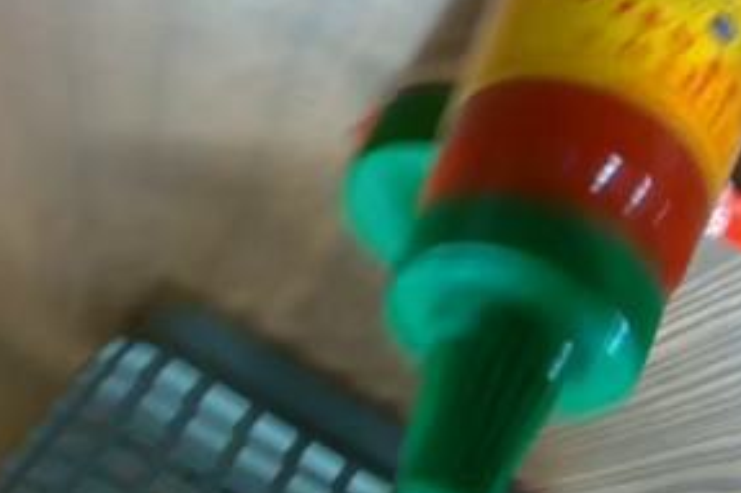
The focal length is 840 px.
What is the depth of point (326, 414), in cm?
55.7
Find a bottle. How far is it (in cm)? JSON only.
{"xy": [636, 37], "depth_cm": 12.5}
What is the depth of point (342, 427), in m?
0.556
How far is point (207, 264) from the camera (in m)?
0.497
